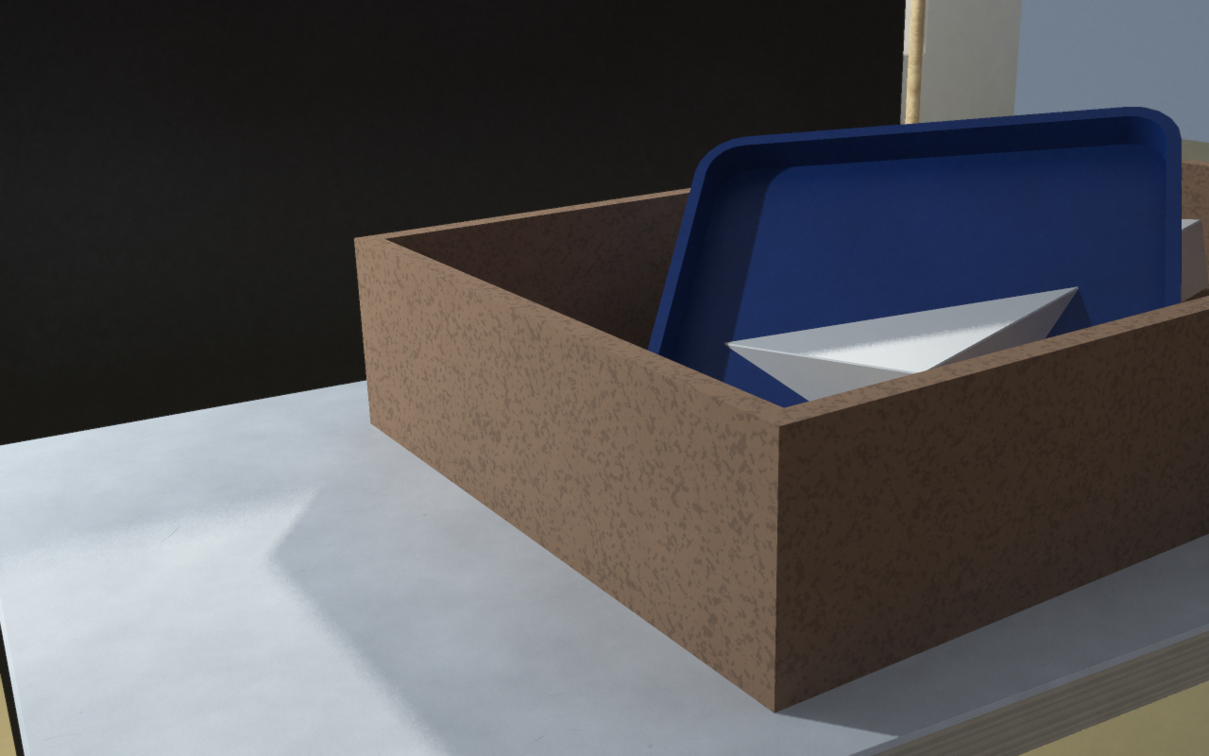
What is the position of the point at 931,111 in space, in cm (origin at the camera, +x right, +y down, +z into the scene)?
(139.2, -113.1, 559.6)

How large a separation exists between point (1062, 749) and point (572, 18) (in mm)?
1029

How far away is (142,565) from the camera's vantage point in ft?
2.142

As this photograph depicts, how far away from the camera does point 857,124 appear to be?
1.374m

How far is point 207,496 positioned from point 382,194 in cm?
48.0

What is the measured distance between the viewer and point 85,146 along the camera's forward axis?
103.2 cm

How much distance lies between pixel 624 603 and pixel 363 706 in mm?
132

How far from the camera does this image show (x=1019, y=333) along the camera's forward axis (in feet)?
2.349

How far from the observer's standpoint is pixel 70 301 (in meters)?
1.058

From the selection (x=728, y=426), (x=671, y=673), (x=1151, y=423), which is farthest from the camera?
(x=1151, y=423)

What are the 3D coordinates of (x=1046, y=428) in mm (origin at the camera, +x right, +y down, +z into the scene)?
(189, 22, 562)

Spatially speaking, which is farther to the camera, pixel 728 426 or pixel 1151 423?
pixel 1151 423

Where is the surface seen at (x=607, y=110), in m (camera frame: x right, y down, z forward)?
(0.003, -0.251, 1.235)

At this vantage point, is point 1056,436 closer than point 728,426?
No

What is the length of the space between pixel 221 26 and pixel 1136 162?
0.697 m

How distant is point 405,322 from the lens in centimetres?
75.5

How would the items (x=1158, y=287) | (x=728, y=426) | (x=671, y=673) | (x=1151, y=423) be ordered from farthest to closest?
1. (x=1158, y=287)
2. (x=1151, y=423)
3. (x=671, y=673)
4. (x=728, y=426)

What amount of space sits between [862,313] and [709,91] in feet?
1.824

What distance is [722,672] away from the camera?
21.32 inches

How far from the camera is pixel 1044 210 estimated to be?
2.562 feet

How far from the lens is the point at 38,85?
100.4 centimetres

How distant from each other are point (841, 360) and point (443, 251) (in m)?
0.258
